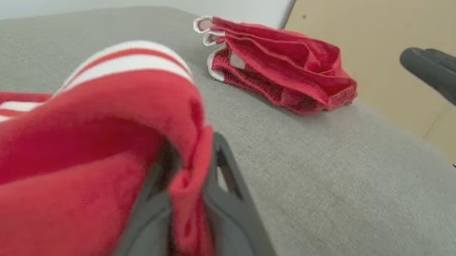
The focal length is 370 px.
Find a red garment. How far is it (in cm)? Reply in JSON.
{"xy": [273, 62], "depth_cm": 32.5}
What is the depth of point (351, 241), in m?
0.22
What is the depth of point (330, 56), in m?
0.33
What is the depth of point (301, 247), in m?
0.20
